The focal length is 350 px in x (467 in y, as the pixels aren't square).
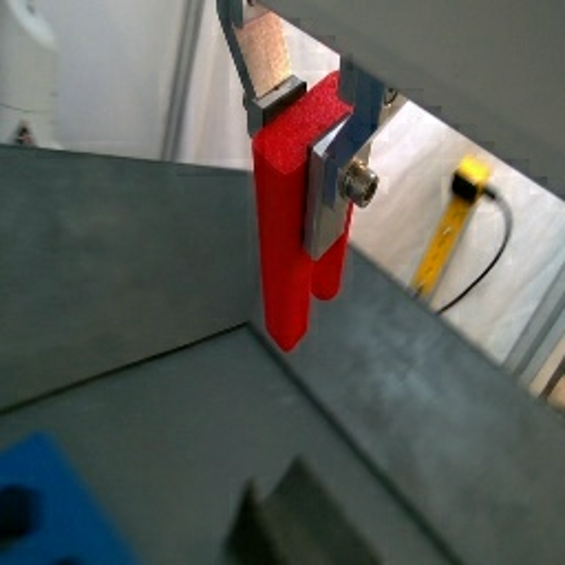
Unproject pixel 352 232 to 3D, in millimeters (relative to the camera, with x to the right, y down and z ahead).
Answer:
(152, -78, 690)

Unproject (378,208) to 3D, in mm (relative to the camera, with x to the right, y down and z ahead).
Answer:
(195, -109, 656)

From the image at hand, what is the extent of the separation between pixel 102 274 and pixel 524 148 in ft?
1.48

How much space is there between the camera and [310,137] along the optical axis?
0.13 meters

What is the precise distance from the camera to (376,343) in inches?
21.36

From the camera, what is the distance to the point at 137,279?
0.46m

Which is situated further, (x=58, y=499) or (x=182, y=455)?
(x=182, y=455)

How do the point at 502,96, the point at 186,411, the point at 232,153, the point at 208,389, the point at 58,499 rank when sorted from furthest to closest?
1. the point at 232,153
2. the point at 208,389
3. the point at 186,411
4. the point at 58,499
5. the point at 502,96

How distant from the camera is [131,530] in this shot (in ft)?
1.04

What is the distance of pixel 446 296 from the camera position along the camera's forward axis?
2.027ft

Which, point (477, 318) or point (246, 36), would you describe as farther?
point (477, 318)

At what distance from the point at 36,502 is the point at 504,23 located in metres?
0.34

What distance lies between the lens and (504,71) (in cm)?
6.0

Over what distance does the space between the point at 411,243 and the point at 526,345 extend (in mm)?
214

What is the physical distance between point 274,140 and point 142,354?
0.39 metres

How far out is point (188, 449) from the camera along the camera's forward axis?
39.8cm

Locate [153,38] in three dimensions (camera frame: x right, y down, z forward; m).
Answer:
(-0.326, -0.492, 0.911)

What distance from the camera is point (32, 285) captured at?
0.37 m

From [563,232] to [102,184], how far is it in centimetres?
65.5

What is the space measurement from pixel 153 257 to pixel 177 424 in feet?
0.58

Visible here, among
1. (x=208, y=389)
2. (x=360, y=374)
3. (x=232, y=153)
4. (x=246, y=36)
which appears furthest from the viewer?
(x=232, y=153)

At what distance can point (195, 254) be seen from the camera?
1.755 feet

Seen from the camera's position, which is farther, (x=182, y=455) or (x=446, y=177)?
(x=446, y=177)
